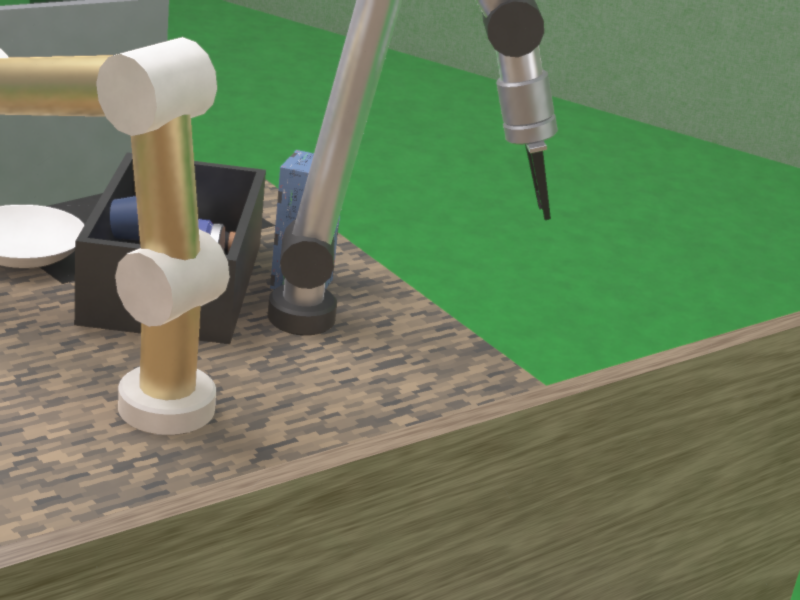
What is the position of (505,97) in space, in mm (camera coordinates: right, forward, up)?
(130, 1710, 249)

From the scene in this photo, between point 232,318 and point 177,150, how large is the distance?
353 millimetres

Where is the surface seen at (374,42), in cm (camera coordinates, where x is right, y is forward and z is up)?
(-3.0, 165.4, 30.7)

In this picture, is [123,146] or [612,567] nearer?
[612,567]

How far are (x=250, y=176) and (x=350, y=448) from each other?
102.0 cm

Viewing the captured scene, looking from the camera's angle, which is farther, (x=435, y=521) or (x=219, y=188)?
(x=219, y=188)

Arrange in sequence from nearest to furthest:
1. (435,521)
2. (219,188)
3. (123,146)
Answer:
(435,521) < (219,188) < (123,146)

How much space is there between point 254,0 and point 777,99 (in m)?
2.105

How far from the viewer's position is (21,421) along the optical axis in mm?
1568

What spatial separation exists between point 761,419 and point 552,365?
6.366 feet

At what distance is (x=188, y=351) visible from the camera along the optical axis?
5.121 feet

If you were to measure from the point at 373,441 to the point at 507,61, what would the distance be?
2.582 ft

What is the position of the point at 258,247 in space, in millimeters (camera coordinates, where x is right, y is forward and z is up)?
(-206, 2017, 76)

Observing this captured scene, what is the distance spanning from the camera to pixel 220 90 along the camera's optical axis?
4.646 meters

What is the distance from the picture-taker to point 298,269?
177.8 cm

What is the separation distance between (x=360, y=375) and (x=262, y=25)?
380.9cm

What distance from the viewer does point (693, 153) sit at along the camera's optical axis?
4647 mm

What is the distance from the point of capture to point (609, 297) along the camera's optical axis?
3.609 m

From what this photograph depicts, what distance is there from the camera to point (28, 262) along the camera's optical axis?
72.76 inches

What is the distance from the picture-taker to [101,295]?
1749mm

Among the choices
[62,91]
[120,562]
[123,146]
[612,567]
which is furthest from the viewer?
[123,146]

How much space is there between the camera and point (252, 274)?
1956mm
